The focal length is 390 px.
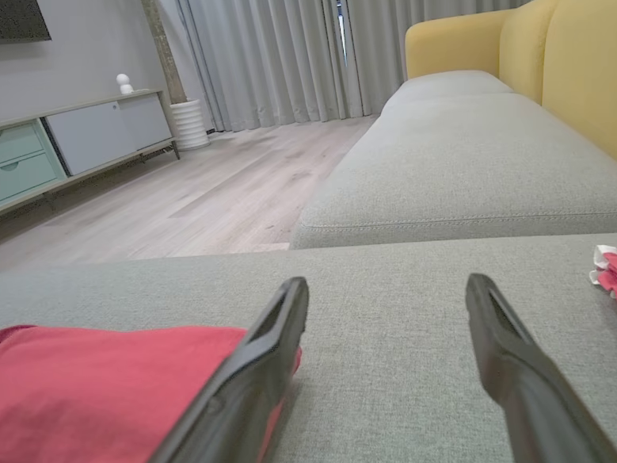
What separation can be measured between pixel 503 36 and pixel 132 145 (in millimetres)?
2342

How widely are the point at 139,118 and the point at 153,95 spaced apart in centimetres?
23.0

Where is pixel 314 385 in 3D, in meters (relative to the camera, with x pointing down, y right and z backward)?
(0.091, 0.004, -0.229)

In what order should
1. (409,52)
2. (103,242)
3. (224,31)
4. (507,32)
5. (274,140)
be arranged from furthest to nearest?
(224,31) > (274,140) > (409,52) > (507,32) > (103,242)

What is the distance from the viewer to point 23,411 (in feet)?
0.66

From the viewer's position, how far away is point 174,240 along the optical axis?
160.9 centimetres

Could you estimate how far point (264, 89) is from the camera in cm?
381.7

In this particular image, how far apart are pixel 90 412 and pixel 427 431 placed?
0.16m

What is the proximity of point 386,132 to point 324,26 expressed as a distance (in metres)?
2.85

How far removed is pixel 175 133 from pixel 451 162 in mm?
2902

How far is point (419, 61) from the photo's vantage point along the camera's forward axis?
2.53 metres

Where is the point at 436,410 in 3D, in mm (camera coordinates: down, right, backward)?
(94, 67, -192)

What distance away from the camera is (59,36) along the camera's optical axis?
2717 mm

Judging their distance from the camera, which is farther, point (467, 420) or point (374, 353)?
point (374, 353)

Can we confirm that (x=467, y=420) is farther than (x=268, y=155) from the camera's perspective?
No

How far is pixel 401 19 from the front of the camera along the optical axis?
3.22 m

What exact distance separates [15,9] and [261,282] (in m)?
2.79

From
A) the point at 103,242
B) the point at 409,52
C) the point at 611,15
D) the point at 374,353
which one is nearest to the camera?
the point at 374,353

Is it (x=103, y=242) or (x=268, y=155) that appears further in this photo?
(x=268, y=155)

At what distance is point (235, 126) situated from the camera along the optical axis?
4045mm

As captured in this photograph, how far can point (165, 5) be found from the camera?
364.8cm

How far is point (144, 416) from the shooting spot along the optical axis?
7.25 inches

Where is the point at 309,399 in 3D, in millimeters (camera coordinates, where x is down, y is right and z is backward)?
(96, 0, -220)
